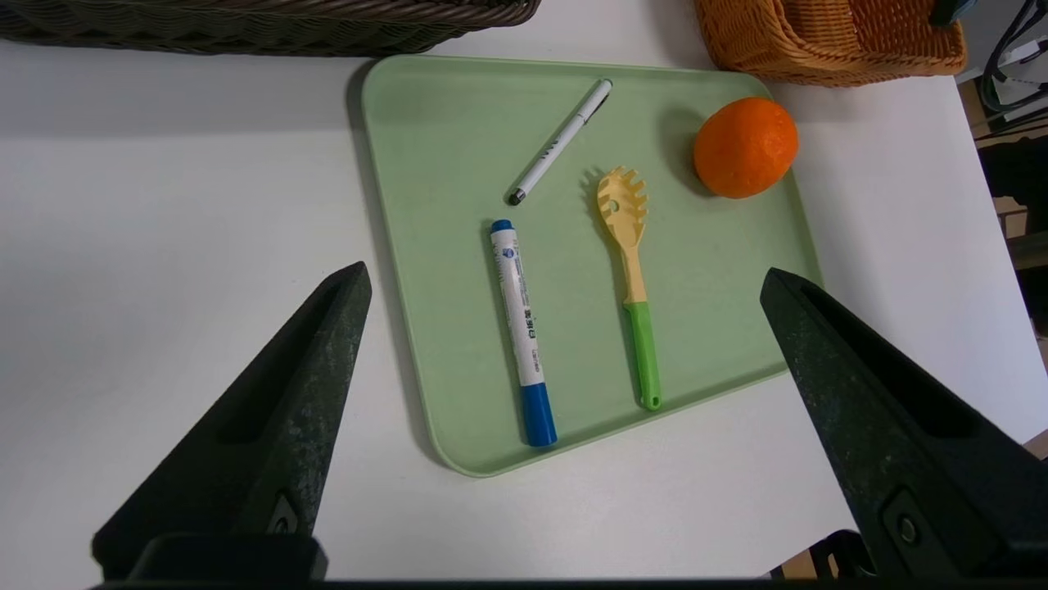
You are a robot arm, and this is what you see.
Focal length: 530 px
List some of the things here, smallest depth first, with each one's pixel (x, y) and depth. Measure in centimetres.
- blue marker: [539, 427], 32.6 cm
- green tray: [449, 138], 35.0 cm
- green pasta spoon: [621, 201], 38.7 cm
- orange fruit: [743, 149], 38.9 cm
- white pen: [597, 97], 40.2 cm
- brown wicker basket: [824, 43], 55.9 cm

